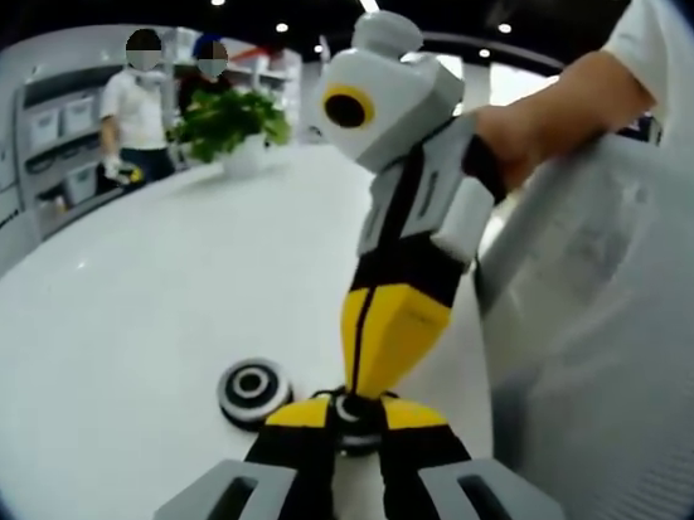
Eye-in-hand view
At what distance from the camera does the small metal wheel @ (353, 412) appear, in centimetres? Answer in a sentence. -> The distance between the lens and the small metal wheel @ (353, 412) is 11.4 cm.
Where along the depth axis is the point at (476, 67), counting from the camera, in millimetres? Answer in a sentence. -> The range from the camera to the point at (476, 67) is 3476 mm.
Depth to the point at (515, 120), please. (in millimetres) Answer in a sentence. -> The distance from the camera to the point at (515, 120) is 135 mm.
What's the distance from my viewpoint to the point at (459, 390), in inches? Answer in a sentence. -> The distance between the lens and the point at (459, 390) is 5.6 in.
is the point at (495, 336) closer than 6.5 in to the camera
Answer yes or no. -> No
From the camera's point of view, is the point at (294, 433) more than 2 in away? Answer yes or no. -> Yes
